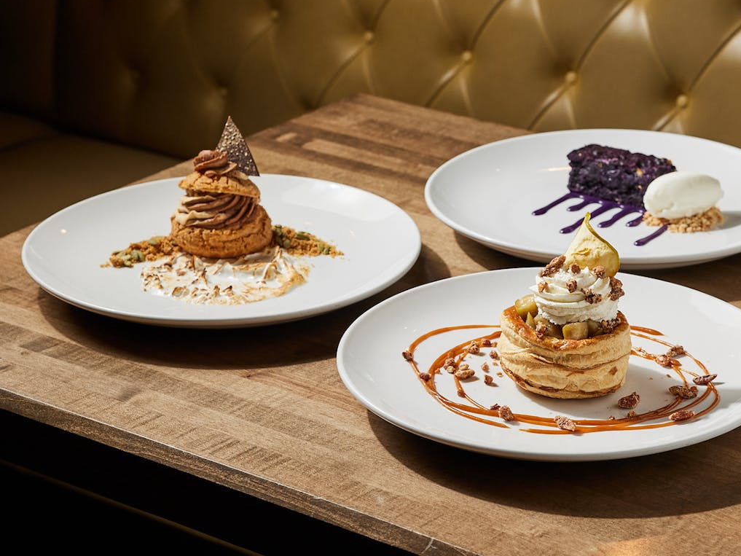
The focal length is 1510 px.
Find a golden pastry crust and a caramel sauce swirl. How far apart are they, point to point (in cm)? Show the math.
Golden pastry crust: at (564, 360), depth ≈ 88.4 cm
Caramel sauce swirl: at (551, 423), depth ≈ 87.1 cm
Gap in the image plane ≈ 3.6 cm
Depth gap = 88.4 - 87.1 = 1.3 cm
Straight-line distance = √(gap in the image plane² + depth gap²) = √(3.6² + 1.3²) = 3.8 cm
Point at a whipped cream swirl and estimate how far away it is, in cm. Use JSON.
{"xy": [574, 294], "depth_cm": 89.8}
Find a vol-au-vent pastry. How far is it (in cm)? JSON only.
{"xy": [569, 325], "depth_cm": 89.9}
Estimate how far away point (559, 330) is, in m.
0.906
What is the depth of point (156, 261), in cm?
108.4
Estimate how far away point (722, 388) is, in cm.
89.9
